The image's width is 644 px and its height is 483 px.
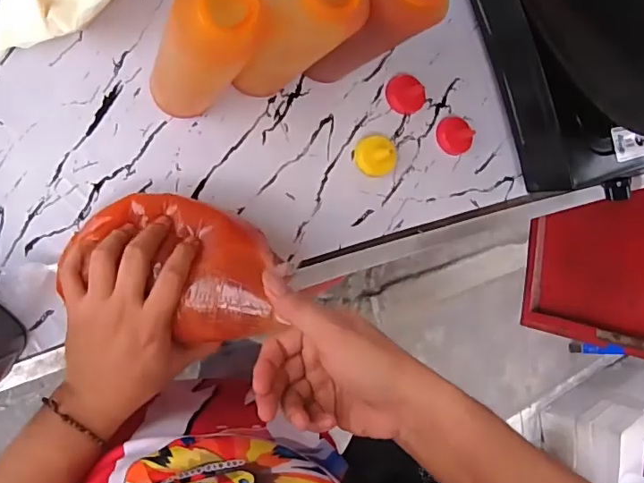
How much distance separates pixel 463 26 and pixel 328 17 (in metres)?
0.32

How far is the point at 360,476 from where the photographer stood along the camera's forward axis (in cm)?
40.0

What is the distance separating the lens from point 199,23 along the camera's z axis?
287 millimetres

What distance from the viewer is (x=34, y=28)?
1.256ft

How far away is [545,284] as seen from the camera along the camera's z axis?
1.54 meters

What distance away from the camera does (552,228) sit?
153.9 centimetres

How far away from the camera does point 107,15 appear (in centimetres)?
43.0

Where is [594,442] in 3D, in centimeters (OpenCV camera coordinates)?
(113.5, 74.8, 192.9)

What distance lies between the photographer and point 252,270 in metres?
0.39

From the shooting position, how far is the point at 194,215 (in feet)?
1.38

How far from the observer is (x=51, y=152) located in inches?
16.37

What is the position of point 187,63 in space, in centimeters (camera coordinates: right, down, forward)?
(-8.1, -11.6, 32.9)

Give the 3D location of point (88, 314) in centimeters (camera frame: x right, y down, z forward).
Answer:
(-17.3, 5.1, 37.9)
